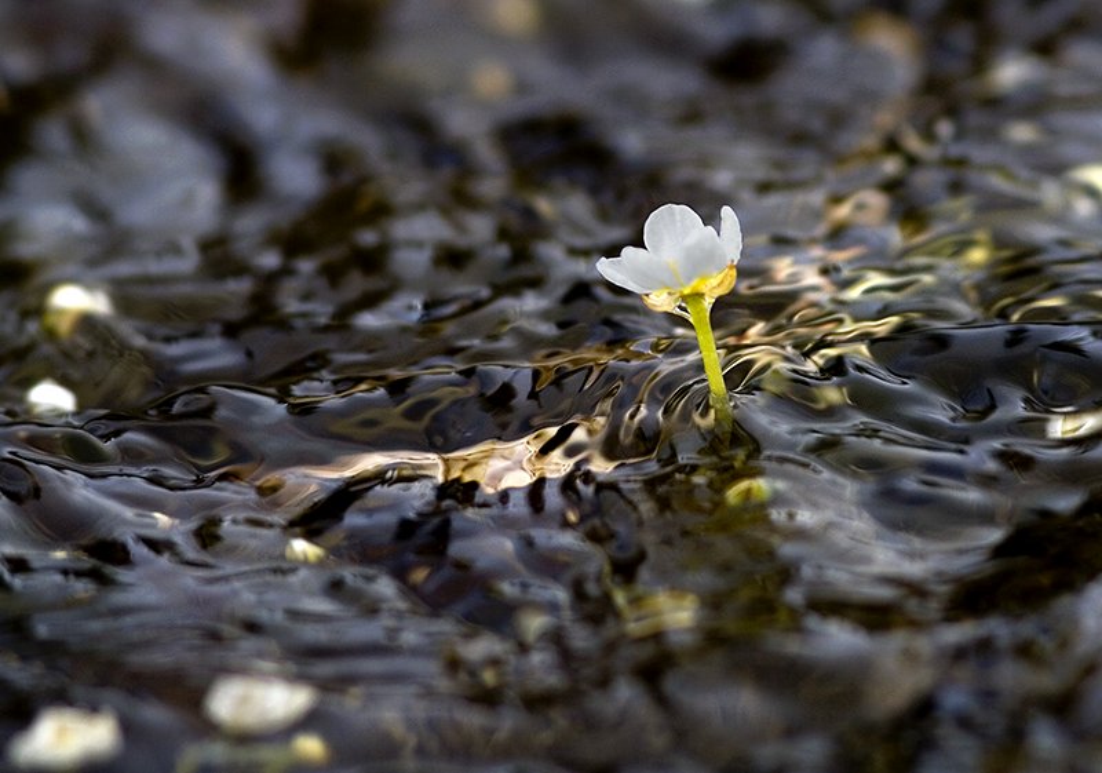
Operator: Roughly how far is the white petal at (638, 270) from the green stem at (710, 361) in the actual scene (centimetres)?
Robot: That's roughly 1.4 cm.
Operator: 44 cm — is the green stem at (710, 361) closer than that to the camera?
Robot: Yes
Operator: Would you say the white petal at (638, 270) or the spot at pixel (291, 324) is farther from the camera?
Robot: Probably the spot at pixel (291, 324).
